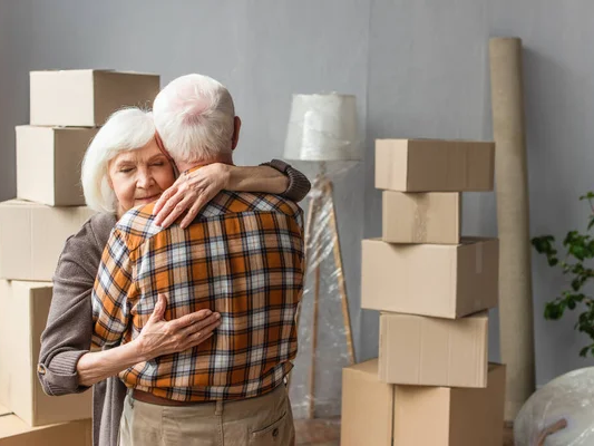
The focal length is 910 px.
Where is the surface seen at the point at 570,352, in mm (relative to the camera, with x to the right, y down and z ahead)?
(1283, 610, 4259)

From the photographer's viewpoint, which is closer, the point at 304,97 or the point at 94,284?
the point at 94,284

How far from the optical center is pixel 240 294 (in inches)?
61.9

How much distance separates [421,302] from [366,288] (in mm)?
223

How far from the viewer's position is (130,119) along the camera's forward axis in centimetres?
183

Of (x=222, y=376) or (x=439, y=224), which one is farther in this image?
(x=439, y=224)

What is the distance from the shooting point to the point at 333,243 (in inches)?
157

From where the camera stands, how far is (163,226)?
1518mm

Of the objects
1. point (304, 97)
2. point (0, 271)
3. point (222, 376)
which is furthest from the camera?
point (304, 97)

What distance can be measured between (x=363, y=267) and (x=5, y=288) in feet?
3.98

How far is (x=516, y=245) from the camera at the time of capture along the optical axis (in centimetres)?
399

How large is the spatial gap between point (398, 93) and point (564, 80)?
30.9 inches

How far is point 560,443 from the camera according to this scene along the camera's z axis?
321 centimetres

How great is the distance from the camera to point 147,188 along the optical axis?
181 centimetres

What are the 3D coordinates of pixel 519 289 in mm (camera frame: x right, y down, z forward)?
(980, 292, 3985)

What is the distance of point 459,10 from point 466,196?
33.3 inches

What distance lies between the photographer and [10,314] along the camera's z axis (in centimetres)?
275

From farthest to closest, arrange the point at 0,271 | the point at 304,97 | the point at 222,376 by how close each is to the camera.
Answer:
the point at 304,97 > the point at 0,271 > the point at 222,376

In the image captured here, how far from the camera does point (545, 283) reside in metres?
4.26

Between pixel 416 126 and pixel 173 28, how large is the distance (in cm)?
117

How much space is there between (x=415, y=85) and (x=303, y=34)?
1.81 ft

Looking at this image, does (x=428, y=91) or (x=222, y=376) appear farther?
(x=428, y=91)

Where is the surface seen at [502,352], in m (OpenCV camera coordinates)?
(0.91, 0.58, 4.04)
